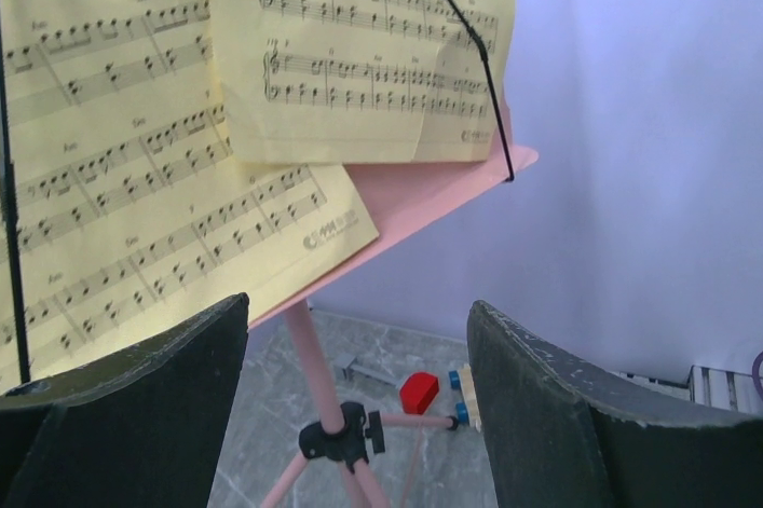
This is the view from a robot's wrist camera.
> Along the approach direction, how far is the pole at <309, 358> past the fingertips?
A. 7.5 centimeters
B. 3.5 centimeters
A
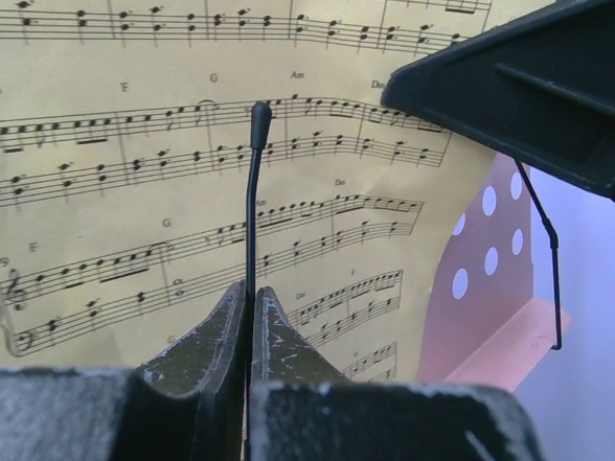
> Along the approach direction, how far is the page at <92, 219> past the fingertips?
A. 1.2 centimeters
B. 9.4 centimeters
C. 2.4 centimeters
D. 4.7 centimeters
A
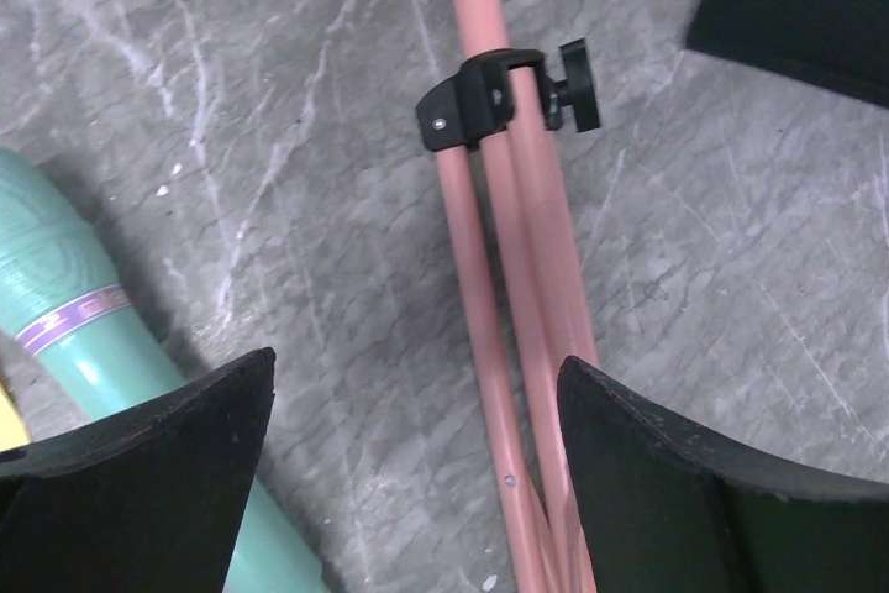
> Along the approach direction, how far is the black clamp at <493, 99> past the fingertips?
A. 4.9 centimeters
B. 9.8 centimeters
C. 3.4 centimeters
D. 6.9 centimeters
B
